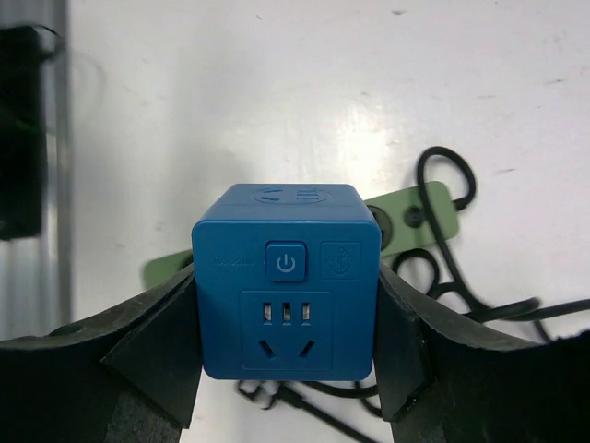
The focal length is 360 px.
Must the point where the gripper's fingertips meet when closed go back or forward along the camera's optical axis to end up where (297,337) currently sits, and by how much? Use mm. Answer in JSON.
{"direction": "back", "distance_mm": 31}

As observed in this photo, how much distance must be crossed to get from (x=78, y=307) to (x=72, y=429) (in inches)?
12.04

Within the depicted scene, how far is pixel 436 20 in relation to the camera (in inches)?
12.39

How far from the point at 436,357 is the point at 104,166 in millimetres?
342

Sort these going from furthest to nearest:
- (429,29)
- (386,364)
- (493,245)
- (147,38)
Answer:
(147,38)
(429,29)
(493,245)
(386,364)

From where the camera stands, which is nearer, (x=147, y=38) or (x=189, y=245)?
(x=189, y=245)

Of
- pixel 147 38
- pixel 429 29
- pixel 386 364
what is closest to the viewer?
pixel 386 364

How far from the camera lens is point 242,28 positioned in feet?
1.08

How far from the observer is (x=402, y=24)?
317 mm

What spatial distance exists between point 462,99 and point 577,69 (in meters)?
0.10

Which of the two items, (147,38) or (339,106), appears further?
(147,38)

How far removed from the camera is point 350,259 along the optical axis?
4.39 inches

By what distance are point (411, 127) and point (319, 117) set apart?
0.08 metres

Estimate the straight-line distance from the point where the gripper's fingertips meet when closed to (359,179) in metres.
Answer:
0.18

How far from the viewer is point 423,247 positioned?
29.8 centimetres

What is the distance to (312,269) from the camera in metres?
0.11

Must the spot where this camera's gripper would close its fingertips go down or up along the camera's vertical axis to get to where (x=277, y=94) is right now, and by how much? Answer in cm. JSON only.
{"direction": "up", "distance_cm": 13.0}

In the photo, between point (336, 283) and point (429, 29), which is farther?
point (429, 29)

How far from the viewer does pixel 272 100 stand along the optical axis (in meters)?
0.32

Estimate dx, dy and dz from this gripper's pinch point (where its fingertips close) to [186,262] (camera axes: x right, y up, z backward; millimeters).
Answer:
(-86, -15, -137)

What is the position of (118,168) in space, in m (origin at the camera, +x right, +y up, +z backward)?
(-0.168, 0.047, -0.329)

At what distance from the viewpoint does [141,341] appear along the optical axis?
0.08m

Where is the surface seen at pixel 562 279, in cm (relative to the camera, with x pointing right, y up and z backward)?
(20.8, -4.7, -28.6)

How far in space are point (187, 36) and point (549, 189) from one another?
1.129 ft

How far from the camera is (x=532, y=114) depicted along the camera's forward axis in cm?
30.0

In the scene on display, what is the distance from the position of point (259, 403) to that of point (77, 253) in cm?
20.9

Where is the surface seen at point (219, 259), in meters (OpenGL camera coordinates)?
(-0.025, -0.012, -0.112)
